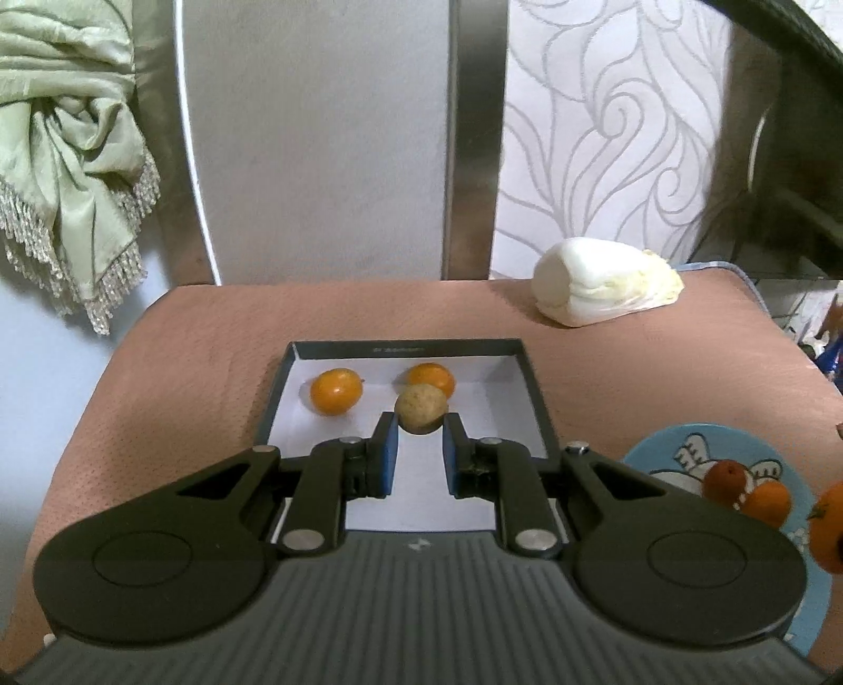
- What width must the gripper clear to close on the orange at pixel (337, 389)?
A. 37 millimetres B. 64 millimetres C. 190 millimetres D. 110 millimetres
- A
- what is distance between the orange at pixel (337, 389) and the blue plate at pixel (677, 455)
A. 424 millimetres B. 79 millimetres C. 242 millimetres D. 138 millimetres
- C
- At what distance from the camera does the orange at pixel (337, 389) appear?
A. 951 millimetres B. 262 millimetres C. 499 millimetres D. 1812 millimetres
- B
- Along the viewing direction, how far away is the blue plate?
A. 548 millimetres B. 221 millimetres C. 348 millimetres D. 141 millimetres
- B
